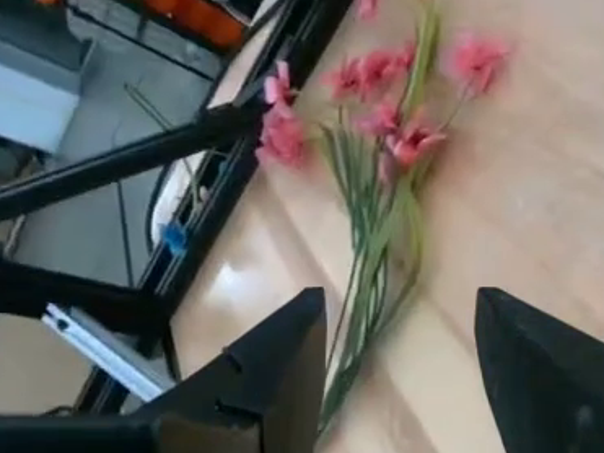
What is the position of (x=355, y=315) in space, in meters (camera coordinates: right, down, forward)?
(0.029, 0.047, 0.279)

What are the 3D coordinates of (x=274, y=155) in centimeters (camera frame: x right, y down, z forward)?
(-2.0, -5.4, 39.7)

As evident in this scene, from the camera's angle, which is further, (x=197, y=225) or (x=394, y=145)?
(x=197, y=225)

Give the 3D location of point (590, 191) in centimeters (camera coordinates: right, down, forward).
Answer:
(12.0, -1.5, 20.6)

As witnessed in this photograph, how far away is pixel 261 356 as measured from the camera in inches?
2.94

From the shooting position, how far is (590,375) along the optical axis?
63 mm

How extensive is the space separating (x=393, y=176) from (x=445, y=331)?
0.290 feet

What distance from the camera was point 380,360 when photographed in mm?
278

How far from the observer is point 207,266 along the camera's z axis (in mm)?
484

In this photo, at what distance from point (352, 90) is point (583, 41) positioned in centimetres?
15.3

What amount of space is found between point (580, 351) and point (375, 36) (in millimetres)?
332

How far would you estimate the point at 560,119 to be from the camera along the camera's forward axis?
227 millimetres

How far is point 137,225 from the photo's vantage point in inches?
134.01

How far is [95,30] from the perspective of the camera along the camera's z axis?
2212 millimetres

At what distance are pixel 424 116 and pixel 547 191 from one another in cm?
9.2

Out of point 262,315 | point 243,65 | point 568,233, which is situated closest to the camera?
point 568,233

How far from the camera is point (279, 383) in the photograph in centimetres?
6.7

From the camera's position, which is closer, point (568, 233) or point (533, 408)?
point (533, 408)

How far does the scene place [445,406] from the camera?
0.774 feet

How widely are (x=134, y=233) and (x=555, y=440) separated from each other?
351.0 cm

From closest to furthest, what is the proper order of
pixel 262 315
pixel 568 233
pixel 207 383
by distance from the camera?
pixel 207 383, pixel 568 233, pixel 262 315

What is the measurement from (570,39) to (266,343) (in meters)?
0.230

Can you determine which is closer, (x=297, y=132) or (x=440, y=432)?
(x=440, y=432)
